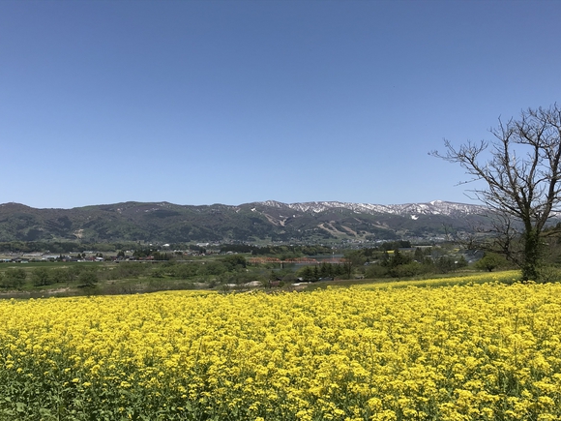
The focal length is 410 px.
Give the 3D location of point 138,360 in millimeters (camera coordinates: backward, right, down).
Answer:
(-7577, -2671, 2824)

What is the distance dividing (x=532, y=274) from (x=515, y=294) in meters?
10.4

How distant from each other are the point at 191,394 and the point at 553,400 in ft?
16.6

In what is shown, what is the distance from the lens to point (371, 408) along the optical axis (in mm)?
5539

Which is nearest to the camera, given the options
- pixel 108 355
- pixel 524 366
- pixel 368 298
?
pixel 524 366

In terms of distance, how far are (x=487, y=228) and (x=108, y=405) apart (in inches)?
948

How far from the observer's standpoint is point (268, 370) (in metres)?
6.71

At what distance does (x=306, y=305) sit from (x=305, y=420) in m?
9.22

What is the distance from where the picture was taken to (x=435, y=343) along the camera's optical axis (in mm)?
8635

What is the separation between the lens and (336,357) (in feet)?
22.0

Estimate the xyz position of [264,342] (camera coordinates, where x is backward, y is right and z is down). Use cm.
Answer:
(-849, -34, 274)

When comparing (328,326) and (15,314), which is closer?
(328,326)

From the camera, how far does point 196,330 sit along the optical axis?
9.70 metres

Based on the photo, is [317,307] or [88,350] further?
[317,307]

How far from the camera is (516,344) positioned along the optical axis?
7.43 meters

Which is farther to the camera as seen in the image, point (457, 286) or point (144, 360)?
point (457, 286)

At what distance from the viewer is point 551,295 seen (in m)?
13.2

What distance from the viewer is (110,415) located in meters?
6.95

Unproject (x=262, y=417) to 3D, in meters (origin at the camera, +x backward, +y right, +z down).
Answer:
(-5.90, -0.26, 2.99)

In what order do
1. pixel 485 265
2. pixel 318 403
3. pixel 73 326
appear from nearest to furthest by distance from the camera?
1. pixel 318 403
2. pixel 73 326
3. pixel 485 265

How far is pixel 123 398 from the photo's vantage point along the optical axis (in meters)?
6.99

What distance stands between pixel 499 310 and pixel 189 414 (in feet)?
27.3

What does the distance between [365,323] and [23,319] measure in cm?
1021
